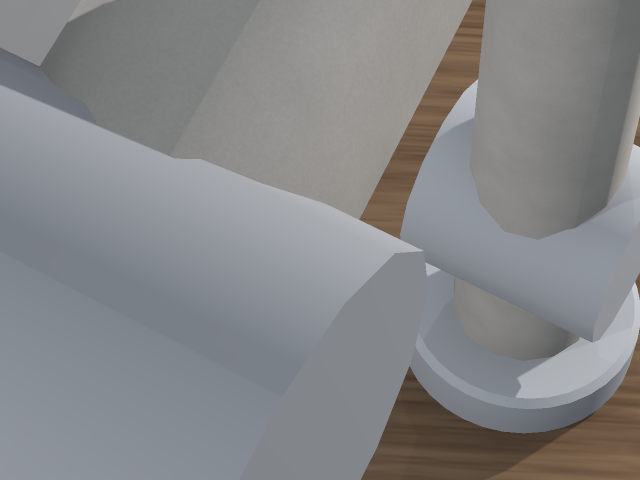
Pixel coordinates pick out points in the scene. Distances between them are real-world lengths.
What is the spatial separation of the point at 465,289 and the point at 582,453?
0.111 m

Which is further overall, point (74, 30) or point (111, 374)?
point (74, 30)

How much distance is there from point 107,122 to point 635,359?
71.5cm

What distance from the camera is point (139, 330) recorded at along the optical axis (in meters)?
0.332

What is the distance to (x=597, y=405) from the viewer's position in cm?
101.5

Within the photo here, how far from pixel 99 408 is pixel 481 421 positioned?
2.277ft

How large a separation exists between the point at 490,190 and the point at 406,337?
0.504 m

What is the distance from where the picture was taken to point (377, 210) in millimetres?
1094

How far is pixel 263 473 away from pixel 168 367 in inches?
1.02

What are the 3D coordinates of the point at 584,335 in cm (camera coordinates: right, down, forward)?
(12.9, 4.6, 92.8)

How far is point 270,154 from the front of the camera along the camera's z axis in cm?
36.9

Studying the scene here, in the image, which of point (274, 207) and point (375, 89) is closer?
point (274, 207)

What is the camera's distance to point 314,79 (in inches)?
14.86

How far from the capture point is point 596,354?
3.293 feet

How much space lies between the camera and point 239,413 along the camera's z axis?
0.325 metres

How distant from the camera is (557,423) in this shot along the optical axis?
3.309 feet

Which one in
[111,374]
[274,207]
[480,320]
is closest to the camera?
[111,374]

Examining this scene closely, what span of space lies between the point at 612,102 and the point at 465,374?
0.229 meters

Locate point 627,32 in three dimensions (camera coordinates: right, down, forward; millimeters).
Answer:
(124, -84, 771)

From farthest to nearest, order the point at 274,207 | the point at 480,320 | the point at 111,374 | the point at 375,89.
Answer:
the point at 480,320 > the point at 375,89 > the point at 274,207 > the point at 111,374

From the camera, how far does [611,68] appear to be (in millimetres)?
788

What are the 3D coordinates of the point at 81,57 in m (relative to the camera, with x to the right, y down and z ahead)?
(-0.047, -0.036, 0.379)
